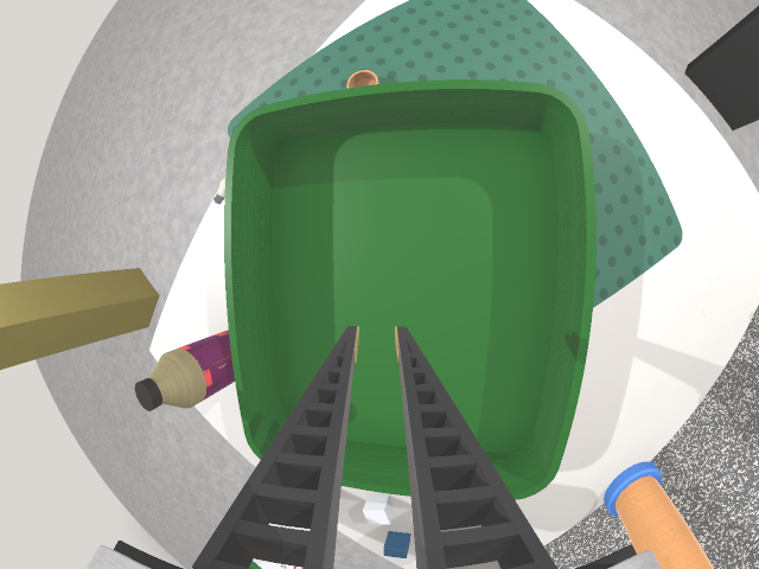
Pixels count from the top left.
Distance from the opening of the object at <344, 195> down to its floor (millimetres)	71 mm
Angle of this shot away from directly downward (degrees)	14 deg
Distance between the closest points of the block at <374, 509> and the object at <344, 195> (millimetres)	84 mm
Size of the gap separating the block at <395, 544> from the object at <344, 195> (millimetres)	163 mm
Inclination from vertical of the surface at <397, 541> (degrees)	0 deg
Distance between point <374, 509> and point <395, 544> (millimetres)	81 mm
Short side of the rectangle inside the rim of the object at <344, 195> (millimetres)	297 mm
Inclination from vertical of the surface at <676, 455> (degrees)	0 deg
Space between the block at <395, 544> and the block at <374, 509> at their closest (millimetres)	48 mm
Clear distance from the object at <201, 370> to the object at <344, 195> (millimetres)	32 mm
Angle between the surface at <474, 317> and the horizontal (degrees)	0 deg
